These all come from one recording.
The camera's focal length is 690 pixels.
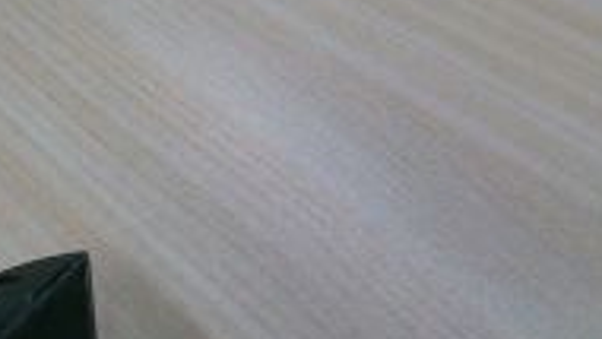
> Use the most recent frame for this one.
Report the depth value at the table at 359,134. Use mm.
120 mm
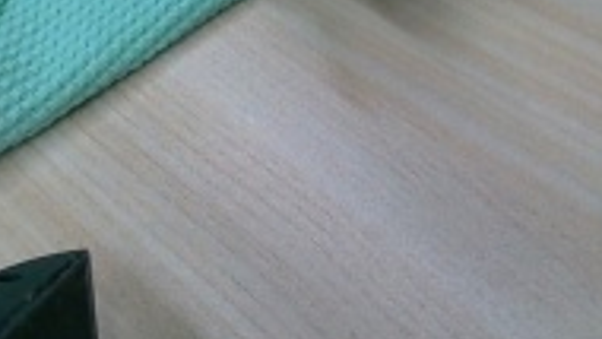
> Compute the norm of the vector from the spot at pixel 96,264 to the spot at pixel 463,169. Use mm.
61 mm
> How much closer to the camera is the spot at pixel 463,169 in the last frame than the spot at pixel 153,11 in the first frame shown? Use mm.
23 mm
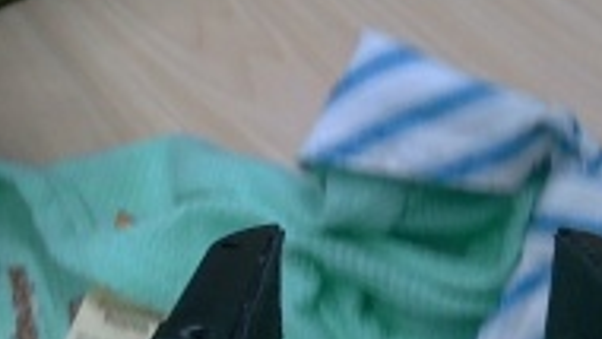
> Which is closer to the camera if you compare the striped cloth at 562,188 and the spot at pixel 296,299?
the striped cloth at 562,188
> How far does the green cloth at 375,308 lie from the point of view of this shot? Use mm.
191 mm
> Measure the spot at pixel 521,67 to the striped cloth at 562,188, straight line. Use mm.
101 mm
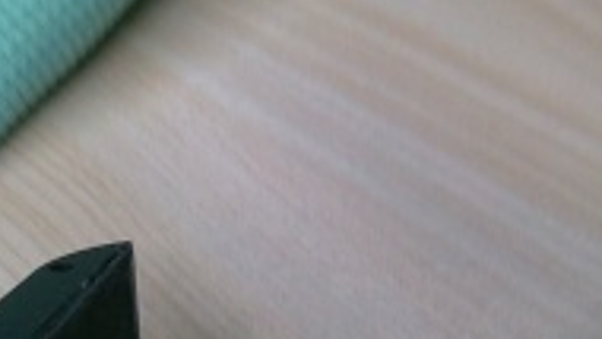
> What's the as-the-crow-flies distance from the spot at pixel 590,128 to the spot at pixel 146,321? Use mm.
86 mm
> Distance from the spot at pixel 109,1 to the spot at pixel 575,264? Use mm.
98 mm
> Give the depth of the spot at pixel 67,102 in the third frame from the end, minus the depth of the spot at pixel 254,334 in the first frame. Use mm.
24 mm
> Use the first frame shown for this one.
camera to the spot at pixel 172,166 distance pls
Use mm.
119 mm
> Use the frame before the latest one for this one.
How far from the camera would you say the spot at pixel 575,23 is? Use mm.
270 mm
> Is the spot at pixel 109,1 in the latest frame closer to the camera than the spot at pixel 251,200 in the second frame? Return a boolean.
false
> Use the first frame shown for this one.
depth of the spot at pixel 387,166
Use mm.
116 mm
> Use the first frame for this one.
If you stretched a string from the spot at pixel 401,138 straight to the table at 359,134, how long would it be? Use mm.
7 mm
